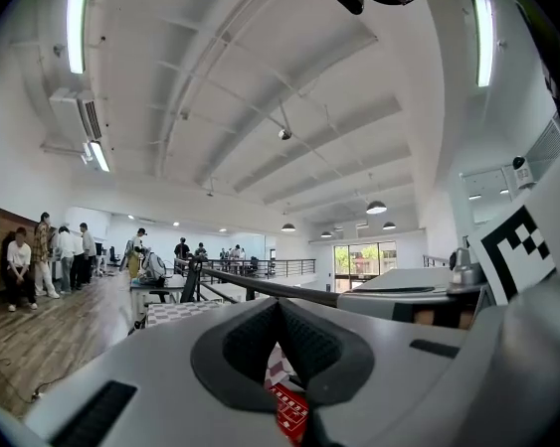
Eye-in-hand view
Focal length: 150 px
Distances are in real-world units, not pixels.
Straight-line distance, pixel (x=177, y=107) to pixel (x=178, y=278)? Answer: 2.82 m
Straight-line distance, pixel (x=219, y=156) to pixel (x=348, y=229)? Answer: 5.72 m
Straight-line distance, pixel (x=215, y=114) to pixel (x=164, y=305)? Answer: 3.05 m
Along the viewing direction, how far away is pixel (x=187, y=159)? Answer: 3.48 m
